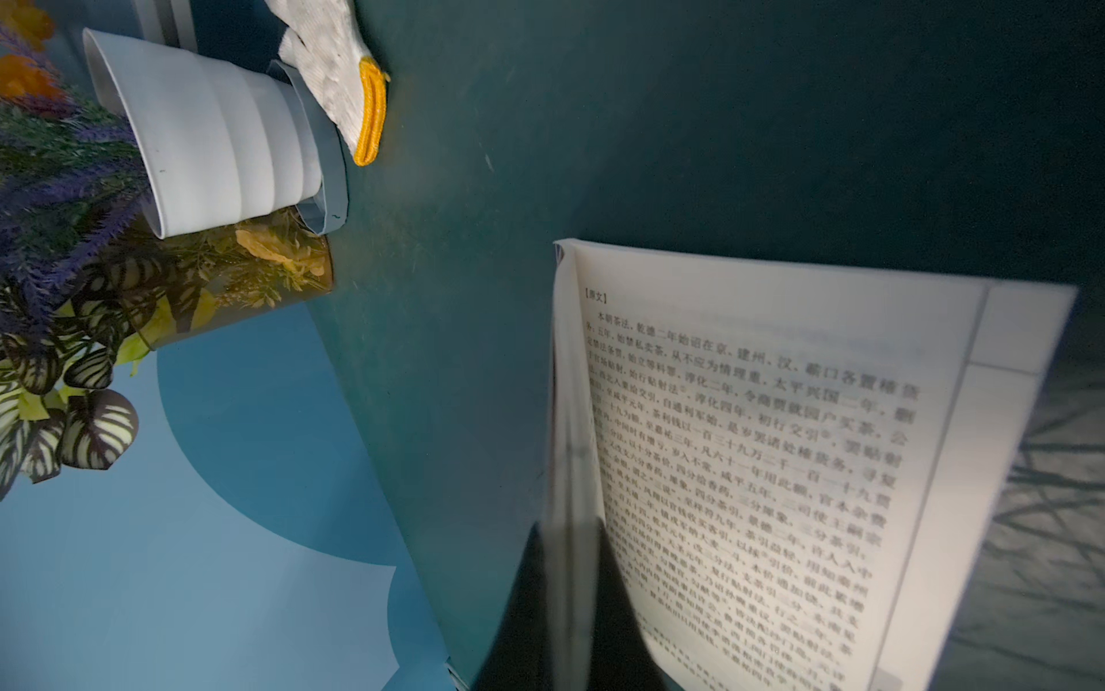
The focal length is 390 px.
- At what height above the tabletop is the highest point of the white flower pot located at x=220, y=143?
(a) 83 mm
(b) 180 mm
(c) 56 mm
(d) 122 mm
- d
